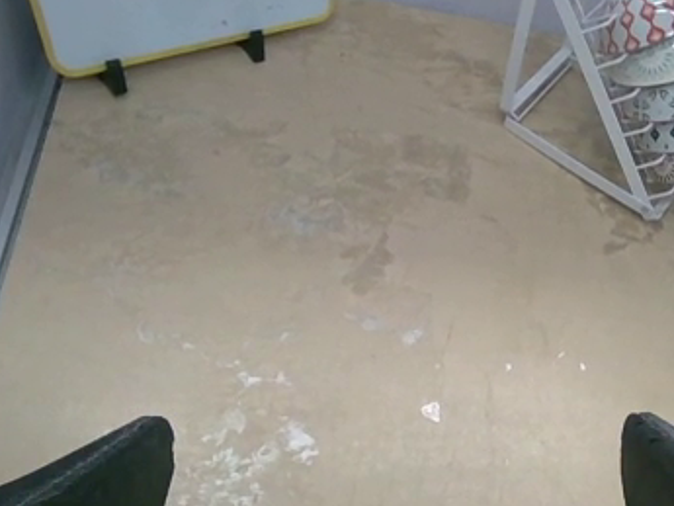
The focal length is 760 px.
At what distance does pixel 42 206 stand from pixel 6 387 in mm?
165

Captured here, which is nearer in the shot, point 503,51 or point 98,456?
point 98,456

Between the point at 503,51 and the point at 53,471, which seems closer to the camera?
the point at 53,471

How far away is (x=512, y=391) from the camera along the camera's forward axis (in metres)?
0.630

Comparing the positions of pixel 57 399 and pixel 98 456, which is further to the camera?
pixel 57 399

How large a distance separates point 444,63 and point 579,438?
0.454m

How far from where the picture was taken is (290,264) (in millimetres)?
671

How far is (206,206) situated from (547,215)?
333 mm

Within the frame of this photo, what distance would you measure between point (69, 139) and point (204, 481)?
13.32 inches

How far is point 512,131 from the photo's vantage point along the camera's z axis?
2.678 feet

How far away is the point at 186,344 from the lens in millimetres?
613

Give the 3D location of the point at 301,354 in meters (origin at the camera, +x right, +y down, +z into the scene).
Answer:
(-0.027, 0.083, 0.621)

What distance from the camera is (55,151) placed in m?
0.703

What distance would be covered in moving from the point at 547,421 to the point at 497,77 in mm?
423

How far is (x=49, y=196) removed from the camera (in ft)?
2.213

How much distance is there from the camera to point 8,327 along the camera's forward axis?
600 mm

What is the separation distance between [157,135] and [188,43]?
0.349ft

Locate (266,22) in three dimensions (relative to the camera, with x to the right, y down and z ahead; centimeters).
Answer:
(-7.0, -23.6, 81.1)

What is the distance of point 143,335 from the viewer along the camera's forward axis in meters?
0.612

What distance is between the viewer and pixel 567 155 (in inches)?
31.19

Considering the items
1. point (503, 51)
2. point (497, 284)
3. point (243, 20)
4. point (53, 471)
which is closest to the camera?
point (53, 471)

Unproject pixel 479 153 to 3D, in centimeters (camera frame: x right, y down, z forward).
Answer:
(15.0, -10.4, 79.1)

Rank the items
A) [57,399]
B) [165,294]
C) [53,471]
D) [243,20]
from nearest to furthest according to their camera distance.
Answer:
[53,471]
[57,399]
[165,294]
[243,20]
